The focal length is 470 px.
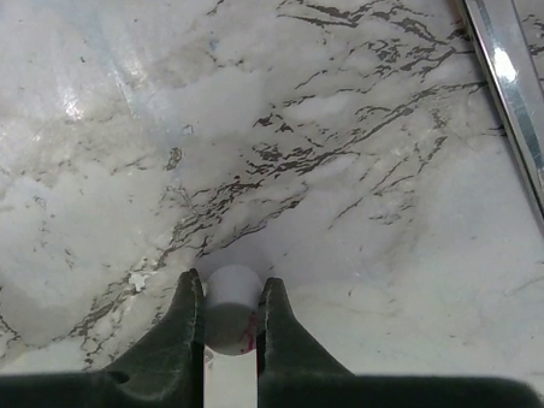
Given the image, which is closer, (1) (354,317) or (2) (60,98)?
(2) (60,98)

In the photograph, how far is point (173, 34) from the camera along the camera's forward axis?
0.127m

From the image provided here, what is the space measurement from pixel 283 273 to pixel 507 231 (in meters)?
0.071

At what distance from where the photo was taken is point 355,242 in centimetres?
14.8

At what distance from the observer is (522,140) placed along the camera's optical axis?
5.20 inches

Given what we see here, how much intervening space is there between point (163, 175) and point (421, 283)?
0.292ft

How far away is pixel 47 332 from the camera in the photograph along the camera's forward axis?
0.162 m

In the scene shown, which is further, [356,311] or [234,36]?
[356,311]

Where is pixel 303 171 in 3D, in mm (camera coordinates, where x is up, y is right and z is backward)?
(9, 9, -140)

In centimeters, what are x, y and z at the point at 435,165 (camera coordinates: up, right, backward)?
(1.1, 4.7, -13.9)

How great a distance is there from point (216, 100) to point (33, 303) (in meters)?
0.095

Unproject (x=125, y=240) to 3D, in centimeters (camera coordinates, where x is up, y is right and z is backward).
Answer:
(-1.2, -4.7, -14.9)

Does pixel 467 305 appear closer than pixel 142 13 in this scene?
No

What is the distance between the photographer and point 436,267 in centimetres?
15.1

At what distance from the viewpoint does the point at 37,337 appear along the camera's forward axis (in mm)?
163

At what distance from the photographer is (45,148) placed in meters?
0.138

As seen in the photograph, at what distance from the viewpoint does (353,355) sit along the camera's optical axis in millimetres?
164

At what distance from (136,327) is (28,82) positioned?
0.280 ft

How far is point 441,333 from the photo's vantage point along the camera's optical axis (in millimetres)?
161

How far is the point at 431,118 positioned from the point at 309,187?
0.128 ft

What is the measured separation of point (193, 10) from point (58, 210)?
73 mm
